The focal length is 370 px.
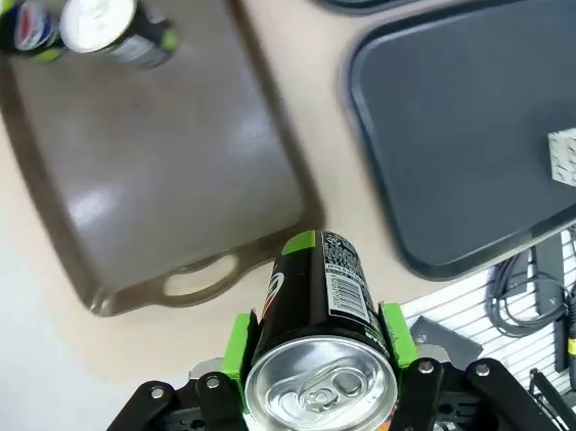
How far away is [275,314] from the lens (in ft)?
0.401

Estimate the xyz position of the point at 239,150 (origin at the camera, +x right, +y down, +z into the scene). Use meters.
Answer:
(-0.045, -0.061, 0.341)

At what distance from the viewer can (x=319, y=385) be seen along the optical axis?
104 mm

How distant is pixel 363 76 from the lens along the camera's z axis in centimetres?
31.9

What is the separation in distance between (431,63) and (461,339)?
1.545ft

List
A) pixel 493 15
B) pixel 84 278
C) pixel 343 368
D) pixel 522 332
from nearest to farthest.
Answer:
pixel 343 368 → pixel 493 15 → pixel 84 278 → pixel 522 332

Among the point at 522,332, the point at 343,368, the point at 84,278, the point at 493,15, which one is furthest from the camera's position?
the point at 522,332

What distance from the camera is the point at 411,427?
7.5 centimetres

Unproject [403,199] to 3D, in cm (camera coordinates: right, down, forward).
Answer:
(11.3, -1.6, 35.0)

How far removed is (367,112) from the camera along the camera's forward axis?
0.328m

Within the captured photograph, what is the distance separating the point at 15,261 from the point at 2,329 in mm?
139

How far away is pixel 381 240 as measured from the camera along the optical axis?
366 millimetres

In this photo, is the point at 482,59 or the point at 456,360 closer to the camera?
the point at 482,59

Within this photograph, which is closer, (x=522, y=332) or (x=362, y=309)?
(x=362, y=309)

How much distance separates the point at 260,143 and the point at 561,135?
320 mm

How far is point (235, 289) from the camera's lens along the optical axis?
0.384 m

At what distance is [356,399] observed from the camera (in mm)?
105

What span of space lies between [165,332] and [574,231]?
2.190ft

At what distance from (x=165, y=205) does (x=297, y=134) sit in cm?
14.9

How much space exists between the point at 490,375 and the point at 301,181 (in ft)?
0.896

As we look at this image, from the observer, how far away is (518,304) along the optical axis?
546 millimetres

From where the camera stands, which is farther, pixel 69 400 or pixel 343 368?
pixel 69 400

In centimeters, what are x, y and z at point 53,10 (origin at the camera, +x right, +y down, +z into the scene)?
(-25.2, -22.3, 29.8)
